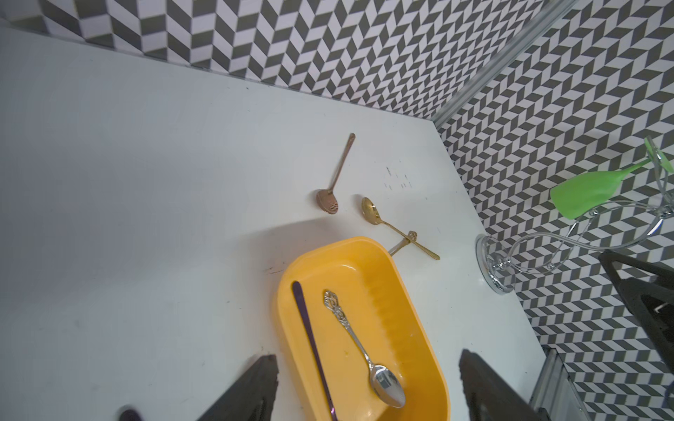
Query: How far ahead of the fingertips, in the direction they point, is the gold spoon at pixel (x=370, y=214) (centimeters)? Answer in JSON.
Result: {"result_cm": 33.2}
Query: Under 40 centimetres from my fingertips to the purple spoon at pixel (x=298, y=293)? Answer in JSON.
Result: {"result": true}
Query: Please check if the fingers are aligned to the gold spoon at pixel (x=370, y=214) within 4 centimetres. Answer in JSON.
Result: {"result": false}
